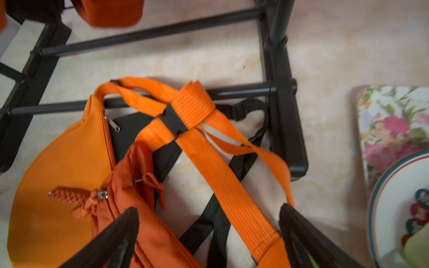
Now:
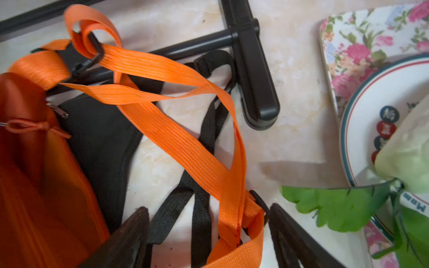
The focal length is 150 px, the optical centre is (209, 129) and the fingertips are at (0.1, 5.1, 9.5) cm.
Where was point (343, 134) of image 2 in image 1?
[372, 208]
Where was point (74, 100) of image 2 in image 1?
[126, 118]
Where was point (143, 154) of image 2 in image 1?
[173, 176]
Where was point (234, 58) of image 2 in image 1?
[268, 107]
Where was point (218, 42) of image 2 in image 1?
[257, 93]
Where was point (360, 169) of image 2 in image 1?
[387, 249]
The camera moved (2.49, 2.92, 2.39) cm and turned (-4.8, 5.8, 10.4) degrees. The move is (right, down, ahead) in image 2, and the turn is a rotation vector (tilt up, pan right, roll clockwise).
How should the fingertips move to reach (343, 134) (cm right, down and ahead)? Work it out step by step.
In image 1: (372, 208)
Lens distortion: small, but non-square pixels can throw off triangulation
Depth ≈ 15.7 cm
Right of the camera = (x − centre x) × depth ÷ focal length = (343 − 209) × 15.7 ÷ 150 = 14.0 cm
Down from the camera = (y − centre y) × depth ÷ focal length = (134 − 129) × 15.7 ÷ 150 = 0.5 cm
From the fingertips = (right, down, depth) − fingertips = (14.0, 0.5, 15.7) − (0.1, 5.1, 9.5) = (13.9, -4.6, 6.2) cm
Between the fingers? no
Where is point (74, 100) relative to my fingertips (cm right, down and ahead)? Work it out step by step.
In image 1: (126, 118)
Lens distortion: small
Without the rotation = (126, 118) rotated by (4.8, -5.8, -10.4) degrees = (103, 122)
Shift in x = 103 − 74 = 29 px
Pixels from centre = 103 − 209 = -106 px
Depth = (focal length × move right − pixels from centre × move ahead) ÷ shift = (150 × 2.49 − (-106) × 2.39) ÷ 29 = (373.5 − (-253.34)) ÷ 29 = 626.84 ÷ 29 = 21.6 cm
Right of the camera ≈ -19.4 cm
Down from the camera ≈ -3.8 cm
From the fingertips = (right, down, depth) − fingertips = (-19.4, -3.8, 21.6) − (0.1, 5.1, 9.5) = (-19.5, -8.9, 12.1) cm
Between the fingers? no
